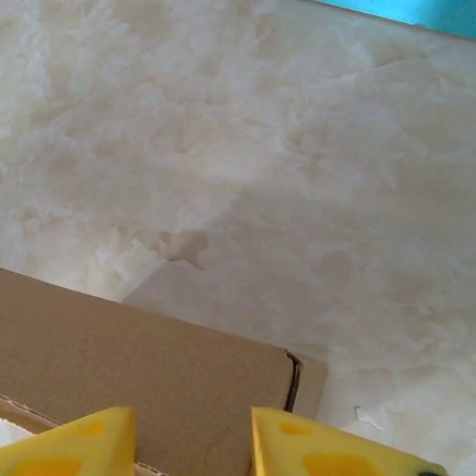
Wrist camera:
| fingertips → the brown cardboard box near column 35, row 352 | 69 mm. |
